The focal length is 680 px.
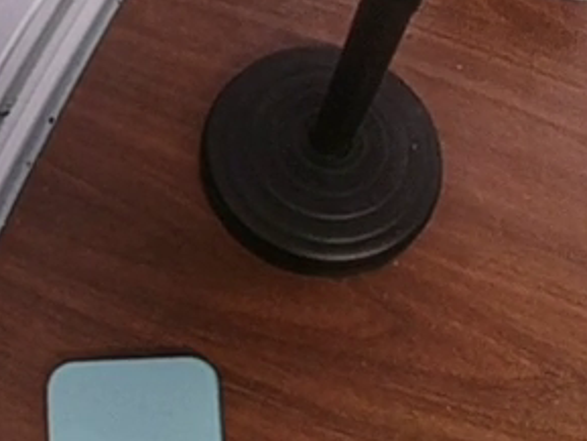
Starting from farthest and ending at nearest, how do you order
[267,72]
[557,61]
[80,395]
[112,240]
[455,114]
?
[557,61]
[455,114]
[267,72]
[112,240]
[80,395]

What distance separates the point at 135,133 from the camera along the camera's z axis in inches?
12.33

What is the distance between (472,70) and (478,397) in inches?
6.71

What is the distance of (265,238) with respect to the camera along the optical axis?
11.41 inches

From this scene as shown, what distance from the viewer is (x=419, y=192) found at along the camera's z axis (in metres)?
0.31

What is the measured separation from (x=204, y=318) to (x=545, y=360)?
160 mm

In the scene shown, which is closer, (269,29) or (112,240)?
(112,240)

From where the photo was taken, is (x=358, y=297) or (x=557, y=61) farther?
(x=557, y=61)

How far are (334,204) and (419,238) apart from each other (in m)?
0.05

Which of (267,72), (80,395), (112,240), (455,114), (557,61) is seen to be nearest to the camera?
(80,395)

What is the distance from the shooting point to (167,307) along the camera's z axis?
0.29 m

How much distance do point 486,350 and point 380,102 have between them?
0.12 meters

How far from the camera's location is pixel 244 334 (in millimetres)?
288

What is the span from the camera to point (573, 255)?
1.063 feet

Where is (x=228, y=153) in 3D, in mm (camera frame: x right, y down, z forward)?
(-29, -30, 300)

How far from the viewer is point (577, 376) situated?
30.3 cm

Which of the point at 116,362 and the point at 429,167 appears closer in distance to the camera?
the point at 116,362

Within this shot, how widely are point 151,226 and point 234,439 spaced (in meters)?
0.10

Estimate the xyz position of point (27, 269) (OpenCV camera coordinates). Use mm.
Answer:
(-116, 21, 283)

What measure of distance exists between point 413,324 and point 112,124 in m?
0.17

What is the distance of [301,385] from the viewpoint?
0.28 m

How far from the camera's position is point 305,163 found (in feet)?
0.98

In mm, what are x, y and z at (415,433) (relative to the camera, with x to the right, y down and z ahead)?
(53, 92, 283)
